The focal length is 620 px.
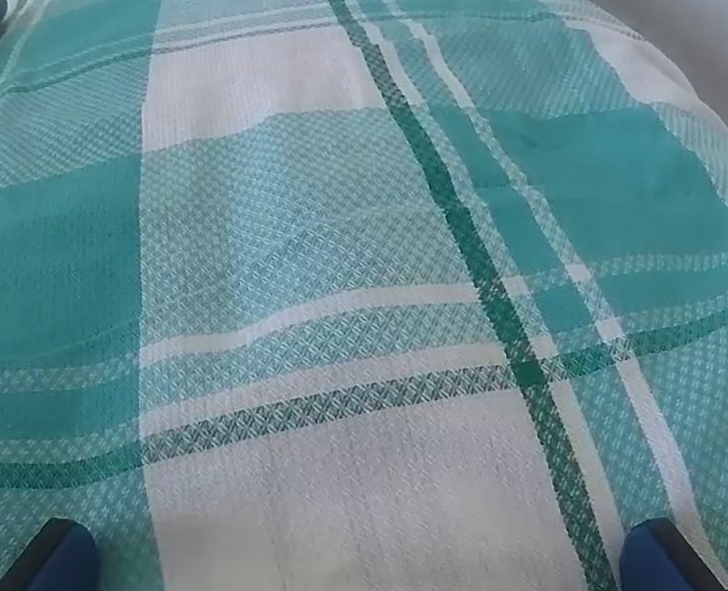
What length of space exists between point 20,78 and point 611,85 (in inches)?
9.17

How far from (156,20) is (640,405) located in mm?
245

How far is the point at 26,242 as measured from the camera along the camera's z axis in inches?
5.61

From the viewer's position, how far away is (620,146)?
0.180 metres

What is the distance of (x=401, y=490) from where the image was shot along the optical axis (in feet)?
0.320

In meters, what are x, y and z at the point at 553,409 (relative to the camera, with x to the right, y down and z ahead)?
(0.035, 0.021, 0.109)

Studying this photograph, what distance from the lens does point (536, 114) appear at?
0.186m

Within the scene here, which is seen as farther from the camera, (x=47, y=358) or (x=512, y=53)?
(x=512, y=53)

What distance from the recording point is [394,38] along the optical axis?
0.718ft

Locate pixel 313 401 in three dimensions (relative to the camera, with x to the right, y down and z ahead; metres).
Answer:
(-0.009, 0.019, 0.110)

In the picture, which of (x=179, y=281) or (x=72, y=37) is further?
(x=72, y=37)

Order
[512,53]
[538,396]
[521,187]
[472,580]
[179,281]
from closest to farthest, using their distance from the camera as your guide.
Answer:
[472,580]
[538,396]
[179,281]
[521,187]
[512,53]

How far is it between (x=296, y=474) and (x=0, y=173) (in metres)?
0.142

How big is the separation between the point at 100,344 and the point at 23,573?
54 mm

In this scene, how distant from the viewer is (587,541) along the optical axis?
9.2 cm

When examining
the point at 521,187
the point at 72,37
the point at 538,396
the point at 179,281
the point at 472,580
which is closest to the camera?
the point at 472,580

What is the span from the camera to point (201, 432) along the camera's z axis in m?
0.105

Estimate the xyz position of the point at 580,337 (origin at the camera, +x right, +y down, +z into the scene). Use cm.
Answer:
(4.5, 0.8, 12.2)

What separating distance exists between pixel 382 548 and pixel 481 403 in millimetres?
33

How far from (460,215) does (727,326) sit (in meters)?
0.070

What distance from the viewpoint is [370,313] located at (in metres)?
0.124

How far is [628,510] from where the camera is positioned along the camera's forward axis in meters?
0.096

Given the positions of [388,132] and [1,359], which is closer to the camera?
[1,359]
